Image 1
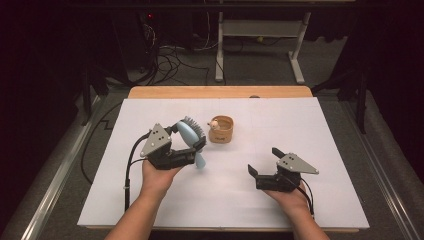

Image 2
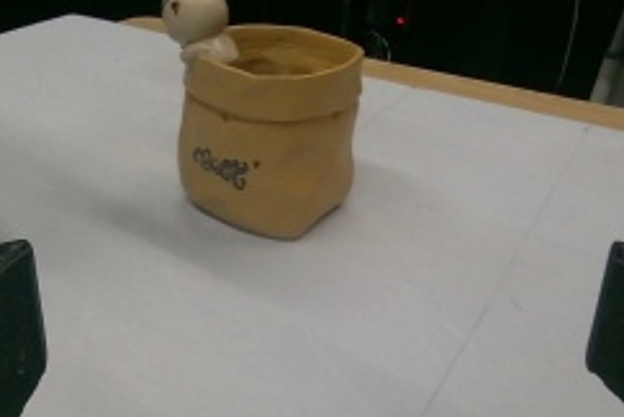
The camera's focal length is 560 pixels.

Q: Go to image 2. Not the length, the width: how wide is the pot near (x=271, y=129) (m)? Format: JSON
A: {"result_m": 0.077}
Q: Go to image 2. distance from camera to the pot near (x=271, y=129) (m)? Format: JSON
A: {"result_m": 0.225}
